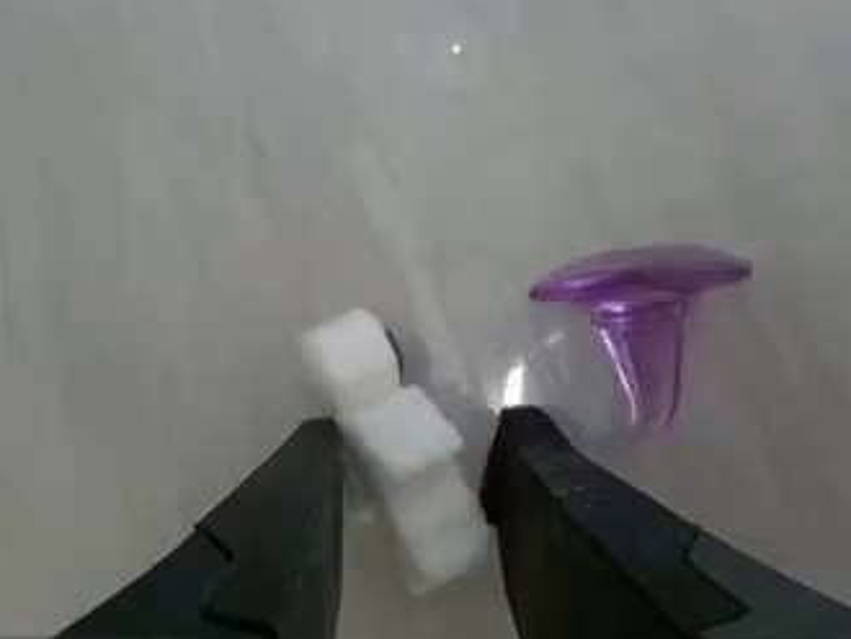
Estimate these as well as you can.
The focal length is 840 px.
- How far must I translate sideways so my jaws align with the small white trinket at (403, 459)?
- Left 0.6 cm
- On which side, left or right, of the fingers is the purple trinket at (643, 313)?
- Right
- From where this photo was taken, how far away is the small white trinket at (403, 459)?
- 9.6 cm
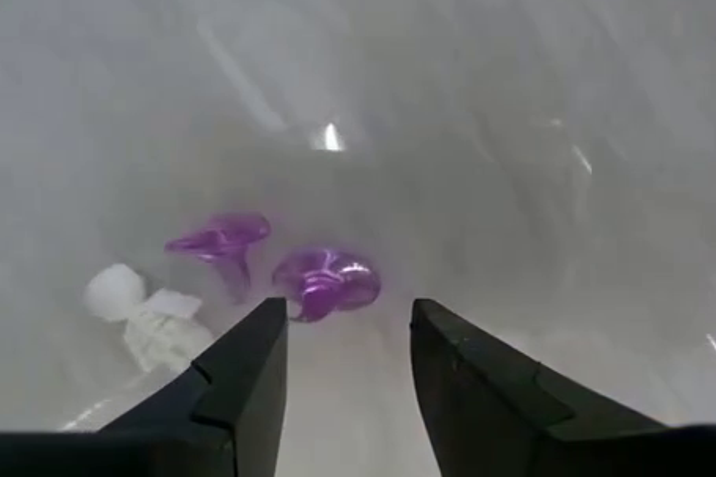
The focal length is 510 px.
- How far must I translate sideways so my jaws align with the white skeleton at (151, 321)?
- Left 4.9 cm
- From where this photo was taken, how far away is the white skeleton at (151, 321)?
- 12.1 cm
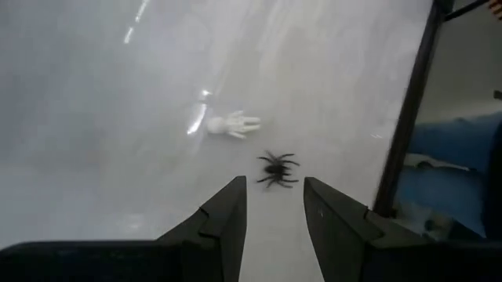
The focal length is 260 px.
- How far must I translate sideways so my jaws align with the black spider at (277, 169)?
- Right 0.8 cm
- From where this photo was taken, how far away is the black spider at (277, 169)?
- 19.2 cm
